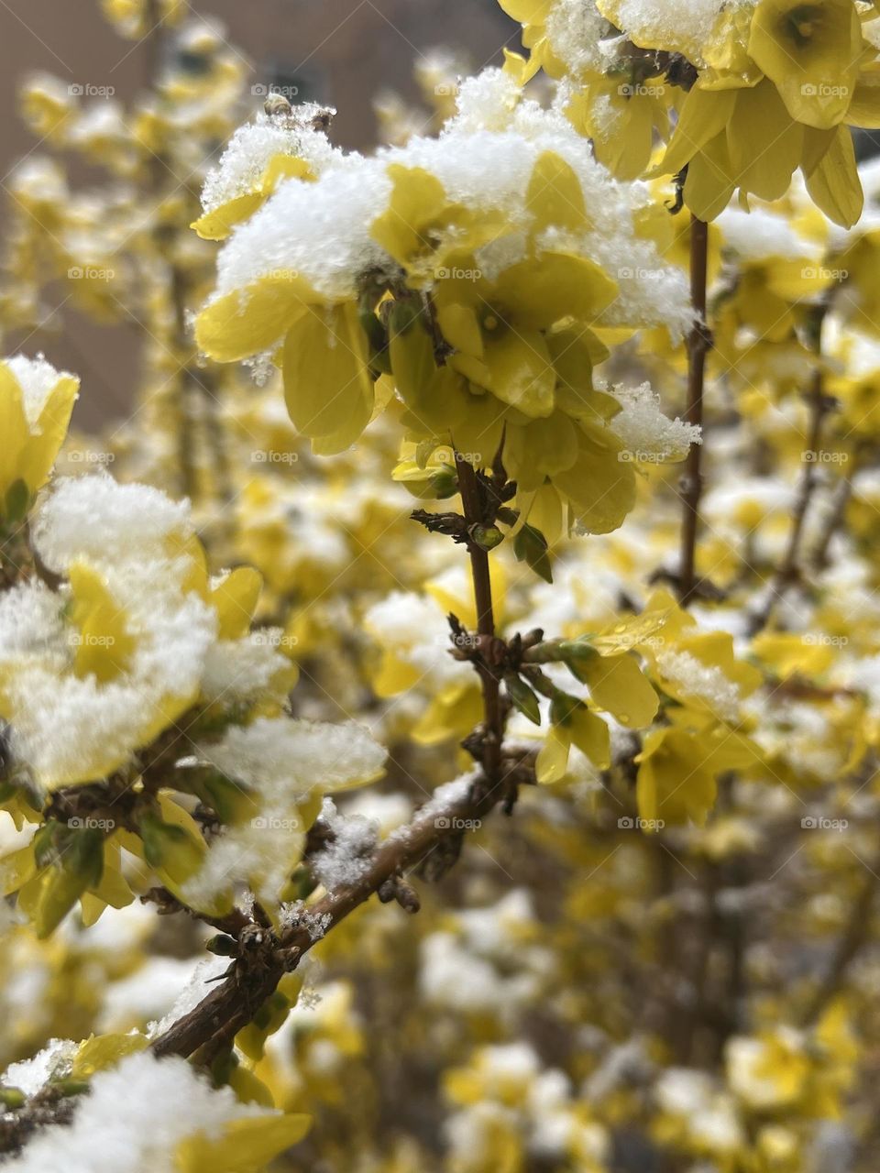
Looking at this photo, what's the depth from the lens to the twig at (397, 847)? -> Maybe 176 mm.
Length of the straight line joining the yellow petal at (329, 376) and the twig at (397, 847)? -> The distance is about 67 mm.
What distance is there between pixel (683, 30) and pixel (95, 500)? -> 84 mm
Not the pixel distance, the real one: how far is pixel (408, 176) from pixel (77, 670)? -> Roughly 59 mm.
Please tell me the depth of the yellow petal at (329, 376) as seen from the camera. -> Looks like 142 mm.
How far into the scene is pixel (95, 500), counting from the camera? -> 144 mm.
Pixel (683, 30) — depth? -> 149 mm or so.
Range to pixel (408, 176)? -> 130 mm.
